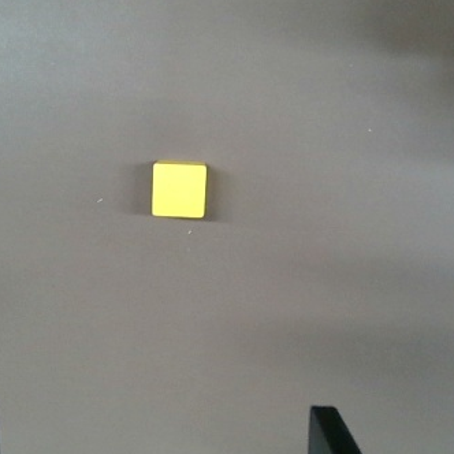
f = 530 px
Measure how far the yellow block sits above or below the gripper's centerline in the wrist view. Nudge it 2.2 inches up.
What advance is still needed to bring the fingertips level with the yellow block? About 13.8 inches.
